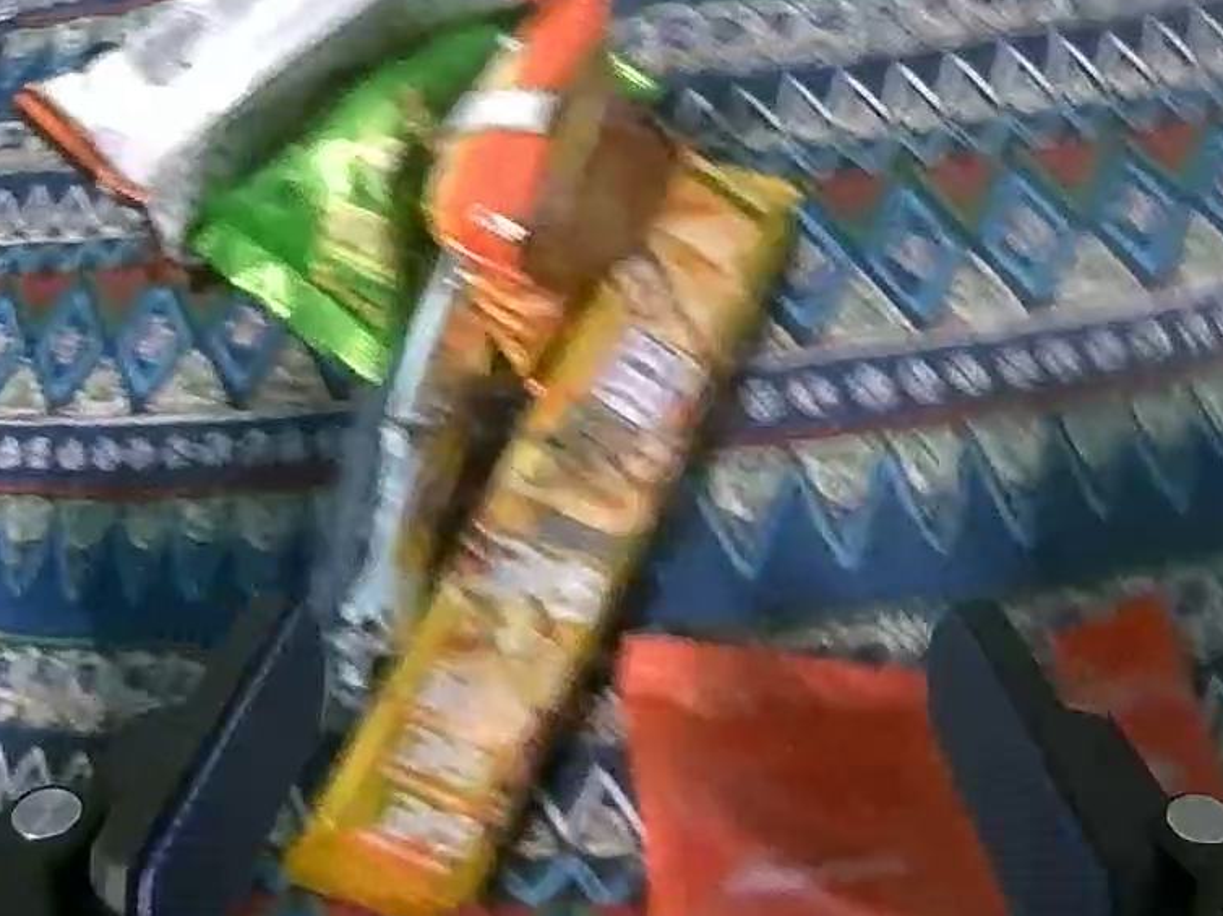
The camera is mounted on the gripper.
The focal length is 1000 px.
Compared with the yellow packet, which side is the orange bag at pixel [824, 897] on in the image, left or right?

right

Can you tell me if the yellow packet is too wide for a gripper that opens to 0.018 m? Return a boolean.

true

